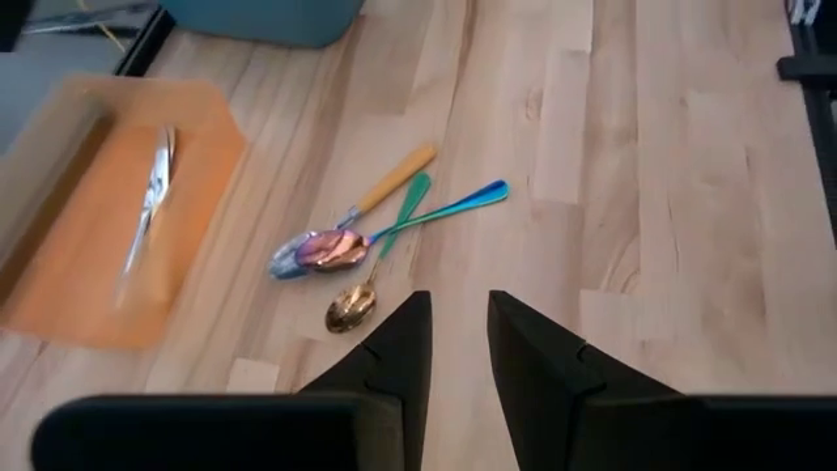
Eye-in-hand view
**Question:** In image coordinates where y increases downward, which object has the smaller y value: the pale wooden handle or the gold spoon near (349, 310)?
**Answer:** the pale wooden handle

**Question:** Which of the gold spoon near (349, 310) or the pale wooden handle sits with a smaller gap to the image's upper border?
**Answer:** the pale wooden handle

